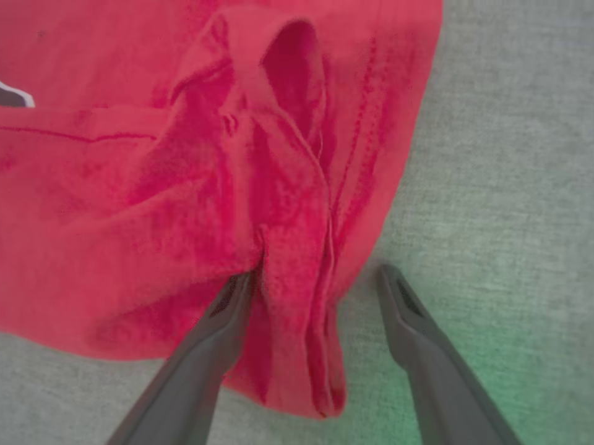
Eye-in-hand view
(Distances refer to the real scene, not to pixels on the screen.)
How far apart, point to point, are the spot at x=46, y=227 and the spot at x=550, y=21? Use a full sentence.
The estimated distance from the spot at x=550, y=21 to the spot at x=46, y=227 is 19.0 centimetres.
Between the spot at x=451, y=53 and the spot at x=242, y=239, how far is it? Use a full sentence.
The segment joining the spot at x=242, y=239 and the spot at x=451, y=53 has a length of 9.2 centimetres.
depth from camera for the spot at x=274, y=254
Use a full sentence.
From the look of it, the spot at x=274, y=254 is 9.3 centimetres from the camera.
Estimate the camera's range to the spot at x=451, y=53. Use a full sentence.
The camera sees the spot at x=451, y=53 at a depth of 9.8 centimetres.
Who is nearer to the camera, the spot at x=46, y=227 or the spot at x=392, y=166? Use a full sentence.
The spot at x=46, y=227 and the spot at x=392, y=166 differ in depth, and the closer of them is the spot at x=392, y=166.
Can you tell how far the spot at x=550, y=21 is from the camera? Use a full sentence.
The distance between the lens and the spot at x=550, y=21 is 9.3 centimetres.
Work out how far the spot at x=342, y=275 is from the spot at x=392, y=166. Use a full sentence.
The distance of the spot at x=342, y=275 from the spot at x=392, y=166 is about 3.7 centimetres.
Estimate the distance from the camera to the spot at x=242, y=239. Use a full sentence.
The depth of the spot at x=242, y=239 is 9.5 centimetres.
